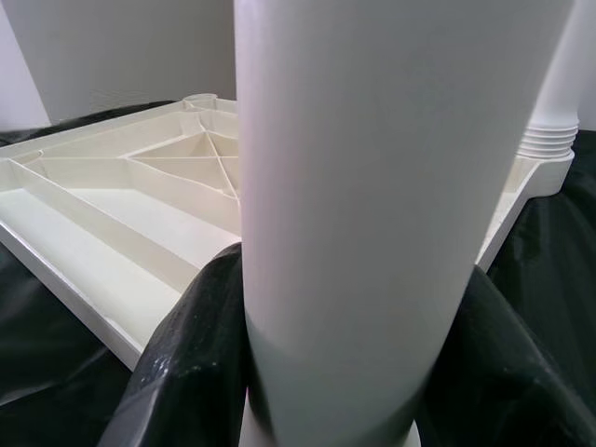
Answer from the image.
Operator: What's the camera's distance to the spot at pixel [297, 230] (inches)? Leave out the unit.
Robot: 2.1
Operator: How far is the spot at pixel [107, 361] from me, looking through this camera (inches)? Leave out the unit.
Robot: 8.6
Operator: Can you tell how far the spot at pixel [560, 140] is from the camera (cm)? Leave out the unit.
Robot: 33.3
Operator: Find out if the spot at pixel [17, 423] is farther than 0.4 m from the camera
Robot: No
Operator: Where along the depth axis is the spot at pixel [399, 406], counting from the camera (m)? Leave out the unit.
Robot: 0.061
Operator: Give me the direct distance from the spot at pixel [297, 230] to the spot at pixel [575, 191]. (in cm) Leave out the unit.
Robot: 41.3
